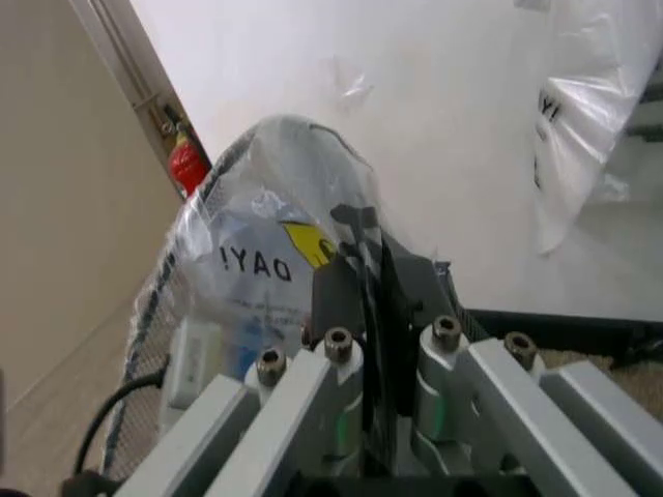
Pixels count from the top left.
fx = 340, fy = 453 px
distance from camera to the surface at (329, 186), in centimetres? around 13.8 cm
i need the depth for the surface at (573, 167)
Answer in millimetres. around 333 mm
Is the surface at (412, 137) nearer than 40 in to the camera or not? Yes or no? yes
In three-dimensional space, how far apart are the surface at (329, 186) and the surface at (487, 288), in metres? around 0.484 m
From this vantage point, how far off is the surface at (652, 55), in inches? around 10.2 in
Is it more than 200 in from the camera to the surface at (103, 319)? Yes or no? no
